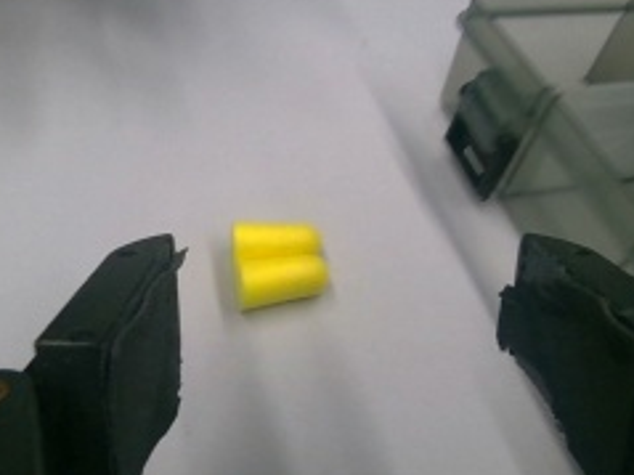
The vector from the small yellow cylinder near (287, 279) to the small yellow foam earplug near (274, 248) has a length of 1.0cm.
Edge to edge, the small yellow cylinder near (287, 279) spans 1.2cm.
The physical width of the small yellow foam earplug near (274, 248) comes out to 2.4cm.
Taking its longest dimension, the small yellow cylinder near (287, 279) measures about 2.4cm.
Relative to the camera, the small yellow foam earplug near (274, 248) sits at a depth of 15.3cm.
